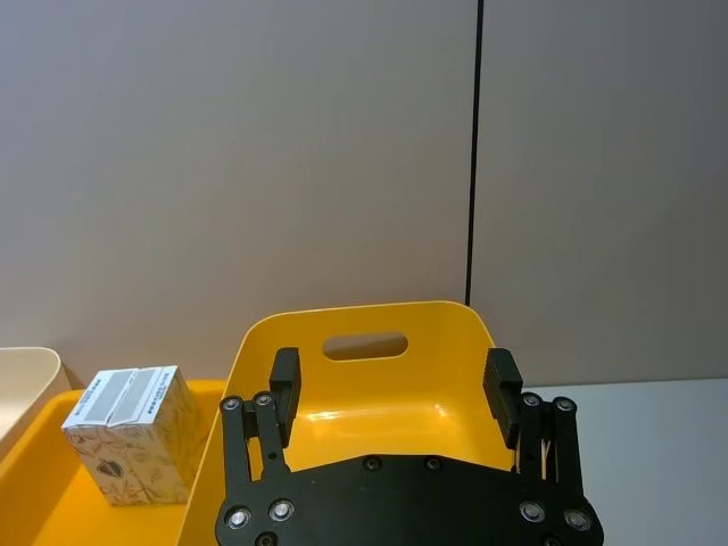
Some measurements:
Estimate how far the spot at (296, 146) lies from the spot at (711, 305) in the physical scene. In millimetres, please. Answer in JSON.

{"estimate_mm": 399}

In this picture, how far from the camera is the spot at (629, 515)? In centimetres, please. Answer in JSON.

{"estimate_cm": 33.9}

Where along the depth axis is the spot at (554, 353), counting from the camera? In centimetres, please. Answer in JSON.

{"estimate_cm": 44.2}

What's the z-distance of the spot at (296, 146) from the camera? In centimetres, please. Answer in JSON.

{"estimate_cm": 34.3}

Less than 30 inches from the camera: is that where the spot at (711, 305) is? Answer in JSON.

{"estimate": true}

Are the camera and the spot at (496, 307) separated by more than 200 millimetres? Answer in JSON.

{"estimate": true}

